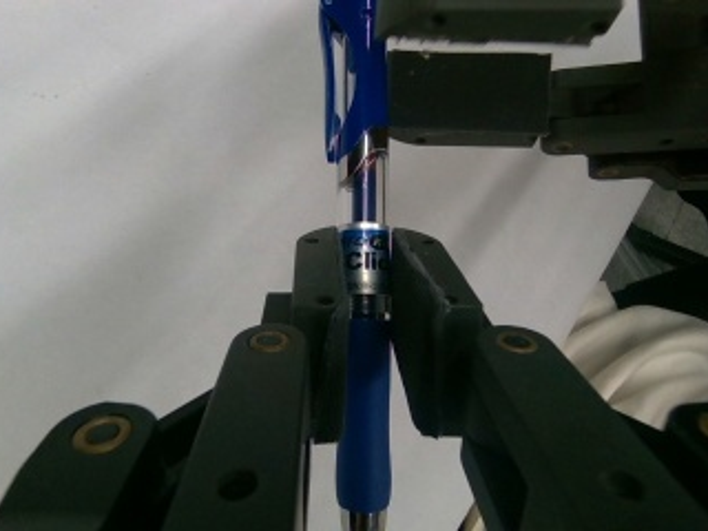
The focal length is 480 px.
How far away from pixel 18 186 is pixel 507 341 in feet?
0.47

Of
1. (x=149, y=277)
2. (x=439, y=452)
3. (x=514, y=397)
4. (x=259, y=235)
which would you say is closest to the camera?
(x=514, y=397)

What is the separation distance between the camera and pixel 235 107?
0.18m

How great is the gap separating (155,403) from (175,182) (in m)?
0.07

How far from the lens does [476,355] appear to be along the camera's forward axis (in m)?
0.07

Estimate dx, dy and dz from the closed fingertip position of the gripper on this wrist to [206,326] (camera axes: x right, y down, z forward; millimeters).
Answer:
(-55, 14, 47)

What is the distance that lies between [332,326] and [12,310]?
0.370 feet

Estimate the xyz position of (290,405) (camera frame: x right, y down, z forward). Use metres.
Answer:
(-0.008, 0.017, 0.058)

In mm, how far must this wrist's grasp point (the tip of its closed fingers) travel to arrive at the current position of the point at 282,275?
69

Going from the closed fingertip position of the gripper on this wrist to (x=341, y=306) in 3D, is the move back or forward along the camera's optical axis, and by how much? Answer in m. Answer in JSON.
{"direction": "back", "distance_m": 0.037}

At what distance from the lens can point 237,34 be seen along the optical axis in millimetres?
180

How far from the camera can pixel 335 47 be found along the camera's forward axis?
102mm

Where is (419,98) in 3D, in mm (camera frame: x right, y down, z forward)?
(16, -42, 120)

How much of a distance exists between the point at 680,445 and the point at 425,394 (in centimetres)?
3.5

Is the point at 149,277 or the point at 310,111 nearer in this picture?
the point at 149,277

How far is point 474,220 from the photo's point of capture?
0.737ft

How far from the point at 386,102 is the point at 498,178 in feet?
0.50

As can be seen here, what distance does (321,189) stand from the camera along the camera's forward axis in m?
0.19

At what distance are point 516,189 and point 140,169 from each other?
0.17 meters

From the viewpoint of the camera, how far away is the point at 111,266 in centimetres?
14.8

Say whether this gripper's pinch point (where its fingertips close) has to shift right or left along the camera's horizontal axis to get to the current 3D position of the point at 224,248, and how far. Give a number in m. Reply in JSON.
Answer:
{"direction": "left", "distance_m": 0.050}

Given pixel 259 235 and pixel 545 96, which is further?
pixel 259 235

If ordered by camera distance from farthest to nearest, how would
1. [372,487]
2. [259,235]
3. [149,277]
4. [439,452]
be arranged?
[439,452] > [259,235] > [149,277] > [372,487]

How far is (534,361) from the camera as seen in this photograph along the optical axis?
0.07 m

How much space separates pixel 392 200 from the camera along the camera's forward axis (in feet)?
0.67

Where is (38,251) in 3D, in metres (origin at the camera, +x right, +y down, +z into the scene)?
(-0.095, -0.004, 0.139)

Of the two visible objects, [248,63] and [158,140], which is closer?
[158,140]
